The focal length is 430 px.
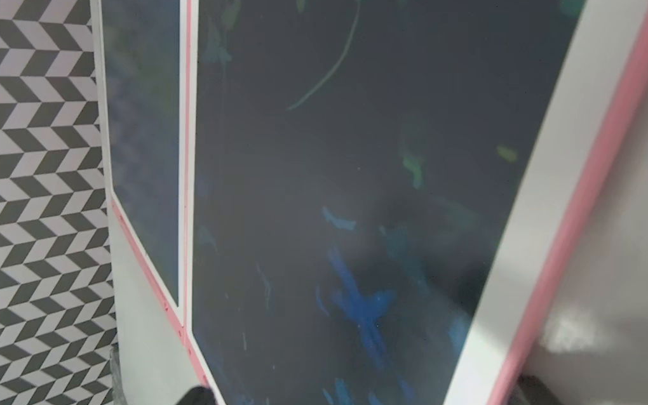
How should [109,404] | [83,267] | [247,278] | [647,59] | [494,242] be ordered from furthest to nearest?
[109,404] → [83,267] → [247,278] → [494,242] → [647,59]

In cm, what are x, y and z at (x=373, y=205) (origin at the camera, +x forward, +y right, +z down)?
(11.3, 1.3, 0.0)

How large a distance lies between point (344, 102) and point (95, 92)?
1.379ft

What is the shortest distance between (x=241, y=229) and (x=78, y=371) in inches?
22.07

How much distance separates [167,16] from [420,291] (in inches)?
6.79

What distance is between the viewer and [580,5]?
0.066 m

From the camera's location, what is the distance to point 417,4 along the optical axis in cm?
8.7

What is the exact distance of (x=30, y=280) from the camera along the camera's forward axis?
50.1 cm

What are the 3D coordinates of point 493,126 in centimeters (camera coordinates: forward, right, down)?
(8.2, 3.2, -1.4)

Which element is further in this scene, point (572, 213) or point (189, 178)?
point (189, 178)

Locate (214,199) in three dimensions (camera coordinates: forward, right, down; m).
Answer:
(0.191, -0.049, -0.002)

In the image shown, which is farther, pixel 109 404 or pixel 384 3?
pixel 109 404

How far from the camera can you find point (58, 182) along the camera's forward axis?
0.467 metres

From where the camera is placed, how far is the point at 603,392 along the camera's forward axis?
0.085m

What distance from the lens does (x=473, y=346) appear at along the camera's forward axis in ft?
0.324

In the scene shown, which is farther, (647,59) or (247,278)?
(247,278)

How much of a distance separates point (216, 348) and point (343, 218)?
0.418 ft

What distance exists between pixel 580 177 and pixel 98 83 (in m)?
0.458

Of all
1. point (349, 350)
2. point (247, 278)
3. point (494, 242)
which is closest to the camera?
point (494, 242)

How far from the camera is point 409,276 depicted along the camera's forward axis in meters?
0.109

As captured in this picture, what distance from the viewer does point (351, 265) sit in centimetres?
12.5

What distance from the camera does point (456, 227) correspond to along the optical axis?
0.310ft
